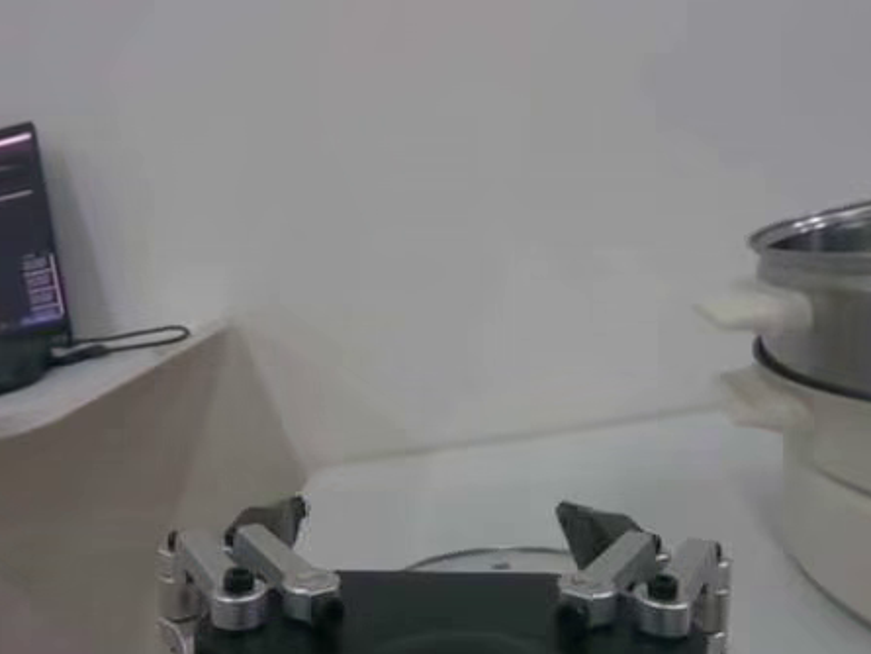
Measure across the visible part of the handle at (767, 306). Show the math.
Real span ≈ 6.5 cm
Edges: (695, 306), (811, 306)
Span in pixels = 811 - 695 = 116 px
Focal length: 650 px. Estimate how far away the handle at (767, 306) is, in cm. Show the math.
Depth = focal length × real span / span in pixels = 650 × 6.5 / 116 = 36.4 cm
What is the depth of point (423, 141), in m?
0.715
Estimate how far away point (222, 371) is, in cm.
79.9
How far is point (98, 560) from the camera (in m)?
0.861
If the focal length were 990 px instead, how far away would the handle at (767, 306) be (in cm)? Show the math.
Depth = focal length × real span / span in pixels = 990 × 6.5 / 116 = 55.5 cm
